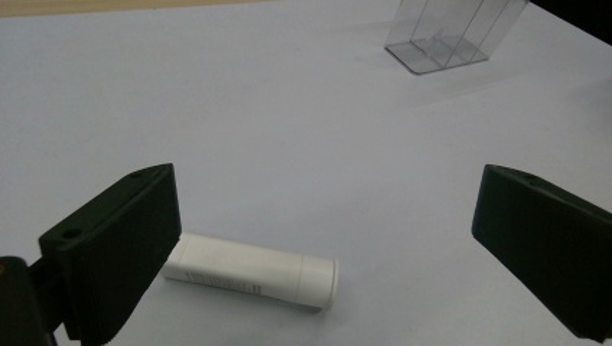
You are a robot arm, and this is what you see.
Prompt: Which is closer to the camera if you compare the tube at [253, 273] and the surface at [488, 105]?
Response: the tube at [253, 273]

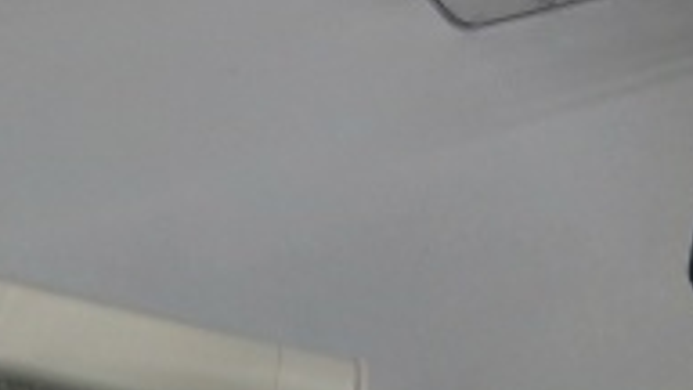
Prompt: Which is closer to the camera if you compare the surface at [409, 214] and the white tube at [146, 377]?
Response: the white tube at [146, 377]

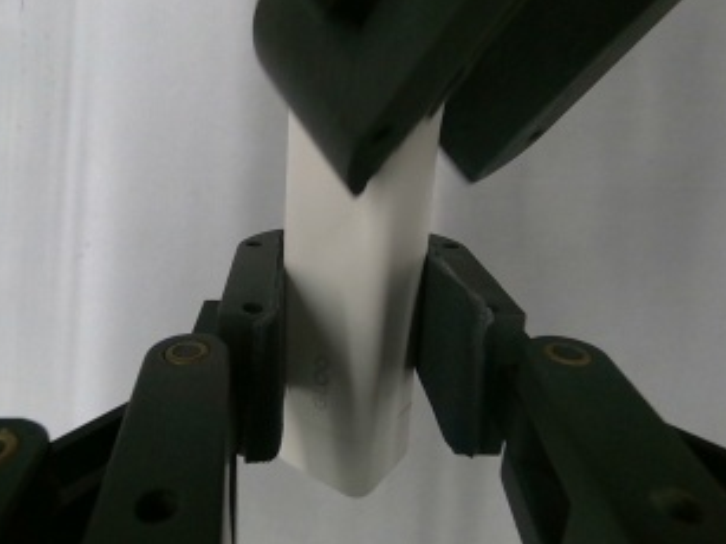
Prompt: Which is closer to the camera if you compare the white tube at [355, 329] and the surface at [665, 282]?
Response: the white tube at [355, 329]

